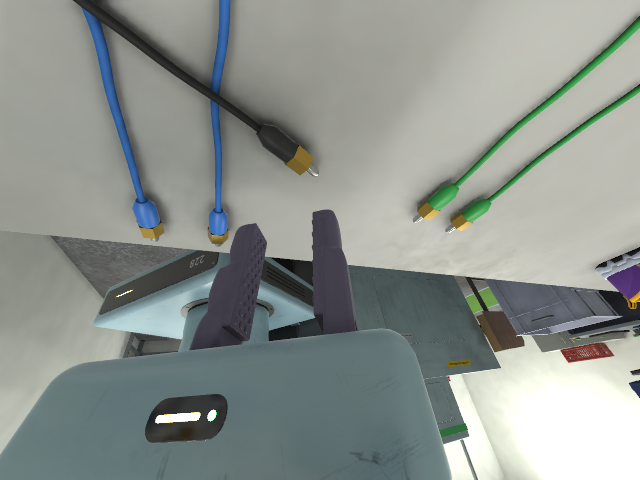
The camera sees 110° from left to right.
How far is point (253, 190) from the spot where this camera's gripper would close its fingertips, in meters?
0.074

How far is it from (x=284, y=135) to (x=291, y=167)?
0.019 metres

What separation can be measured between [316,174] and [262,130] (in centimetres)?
4.3

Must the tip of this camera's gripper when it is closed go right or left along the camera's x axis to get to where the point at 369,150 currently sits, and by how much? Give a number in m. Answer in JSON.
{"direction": "right", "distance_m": 0.037}

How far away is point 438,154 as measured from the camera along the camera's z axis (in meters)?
0.163

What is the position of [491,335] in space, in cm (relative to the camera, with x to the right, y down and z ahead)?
(151.9, 84.6, 198.6)

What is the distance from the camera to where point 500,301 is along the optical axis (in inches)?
74.33

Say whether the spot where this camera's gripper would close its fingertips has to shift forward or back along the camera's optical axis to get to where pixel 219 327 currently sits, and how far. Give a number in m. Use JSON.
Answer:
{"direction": "back", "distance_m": 0.040}

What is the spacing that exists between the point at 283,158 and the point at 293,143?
0.010m

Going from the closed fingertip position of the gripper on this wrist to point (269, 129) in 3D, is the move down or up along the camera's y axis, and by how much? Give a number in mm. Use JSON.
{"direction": "up", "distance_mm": 52}

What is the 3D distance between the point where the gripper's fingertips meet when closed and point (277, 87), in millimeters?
73

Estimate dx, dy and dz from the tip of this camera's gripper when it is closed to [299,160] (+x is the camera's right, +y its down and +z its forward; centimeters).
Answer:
(-0.9, -3.9, 1.6)

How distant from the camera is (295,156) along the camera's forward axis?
133 mm

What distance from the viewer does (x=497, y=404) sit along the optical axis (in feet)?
13.588

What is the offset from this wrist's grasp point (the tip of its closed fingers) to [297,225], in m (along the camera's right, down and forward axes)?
(-0.018, -0.005, 0.090)

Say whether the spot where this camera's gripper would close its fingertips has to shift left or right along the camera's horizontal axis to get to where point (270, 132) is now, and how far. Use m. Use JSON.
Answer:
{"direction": "left", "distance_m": 0.024}

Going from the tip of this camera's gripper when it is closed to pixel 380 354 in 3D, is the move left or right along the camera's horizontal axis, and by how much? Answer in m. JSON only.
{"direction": "right", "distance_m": 0.016}

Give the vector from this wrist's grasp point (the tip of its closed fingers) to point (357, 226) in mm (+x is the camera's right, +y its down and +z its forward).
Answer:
(40, -4, 102)

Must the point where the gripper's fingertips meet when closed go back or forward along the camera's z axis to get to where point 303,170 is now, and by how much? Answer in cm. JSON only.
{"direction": "forward", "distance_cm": 2.2}

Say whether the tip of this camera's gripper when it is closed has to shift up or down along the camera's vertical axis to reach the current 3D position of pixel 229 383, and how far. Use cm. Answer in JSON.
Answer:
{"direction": "down", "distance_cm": 4.3}
